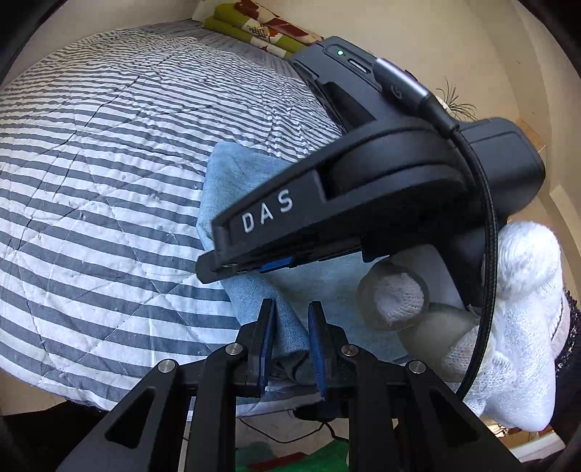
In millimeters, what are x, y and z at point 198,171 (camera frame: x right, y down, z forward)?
(-94, -75, 205)

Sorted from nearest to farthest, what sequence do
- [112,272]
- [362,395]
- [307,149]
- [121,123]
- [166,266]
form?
[362,395], [112,272], [166,266], [121,123], [307,149]

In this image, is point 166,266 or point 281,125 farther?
point 281,125

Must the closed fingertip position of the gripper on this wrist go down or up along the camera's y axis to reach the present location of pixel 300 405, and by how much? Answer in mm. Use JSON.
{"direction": "down", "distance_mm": 81}

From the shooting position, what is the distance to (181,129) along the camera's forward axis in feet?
0.737

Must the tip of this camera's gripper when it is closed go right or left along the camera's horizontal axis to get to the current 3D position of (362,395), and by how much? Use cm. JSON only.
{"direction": "right", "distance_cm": 2.1}

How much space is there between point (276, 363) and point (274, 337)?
0.031m

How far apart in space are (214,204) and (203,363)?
0.453 ft

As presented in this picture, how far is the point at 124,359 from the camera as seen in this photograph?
0.094 meters

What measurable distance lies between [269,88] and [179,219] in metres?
0.484

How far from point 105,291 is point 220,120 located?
0.891ft

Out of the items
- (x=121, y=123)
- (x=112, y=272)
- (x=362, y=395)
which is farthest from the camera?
(x=121, y=123)

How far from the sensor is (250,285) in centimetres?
12.8

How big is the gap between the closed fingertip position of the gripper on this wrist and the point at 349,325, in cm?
6.3

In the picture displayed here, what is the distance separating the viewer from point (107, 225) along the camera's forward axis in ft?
0.419

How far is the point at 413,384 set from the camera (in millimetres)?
52

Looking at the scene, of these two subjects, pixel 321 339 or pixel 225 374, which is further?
pixel 321 339

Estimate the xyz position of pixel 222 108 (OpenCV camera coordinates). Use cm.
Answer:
(-10.9, -21.8, 29.9)

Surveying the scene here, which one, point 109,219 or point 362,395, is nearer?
point 362,395

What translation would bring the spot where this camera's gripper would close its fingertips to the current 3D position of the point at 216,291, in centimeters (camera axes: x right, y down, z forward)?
(-5.3, -0.1, 2.4)

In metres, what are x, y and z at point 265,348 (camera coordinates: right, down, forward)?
(-0.009, 0.039, 0.078)

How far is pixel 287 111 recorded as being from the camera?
0.421 m

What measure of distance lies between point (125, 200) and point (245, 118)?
0.245 meters

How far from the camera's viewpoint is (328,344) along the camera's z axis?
0.078 metres

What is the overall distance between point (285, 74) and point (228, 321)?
34.32 inches

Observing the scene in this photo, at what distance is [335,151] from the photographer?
0.053 m

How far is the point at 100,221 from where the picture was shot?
0.125 meters
